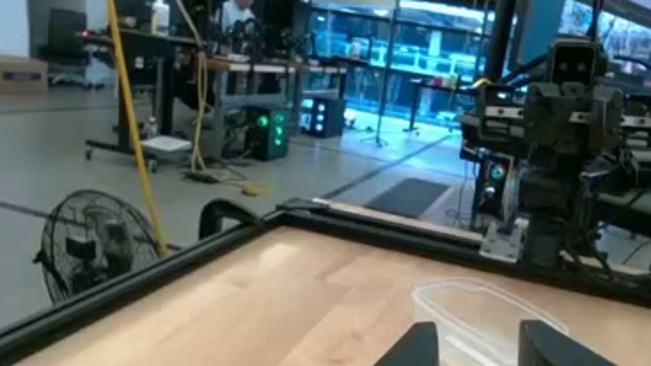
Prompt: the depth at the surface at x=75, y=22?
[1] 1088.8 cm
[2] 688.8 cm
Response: 2

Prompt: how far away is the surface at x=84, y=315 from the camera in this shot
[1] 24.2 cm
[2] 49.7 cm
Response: 2

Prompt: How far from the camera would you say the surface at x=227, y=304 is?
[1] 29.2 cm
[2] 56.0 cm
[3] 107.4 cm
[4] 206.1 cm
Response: 2

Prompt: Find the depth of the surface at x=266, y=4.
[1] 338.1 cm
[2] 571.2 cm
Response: 2

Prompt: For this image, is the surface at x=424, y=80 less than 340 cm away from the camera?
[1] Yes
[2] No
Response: 2

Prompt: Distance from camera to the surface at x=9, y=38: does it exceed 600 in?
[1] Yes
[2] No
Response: 2

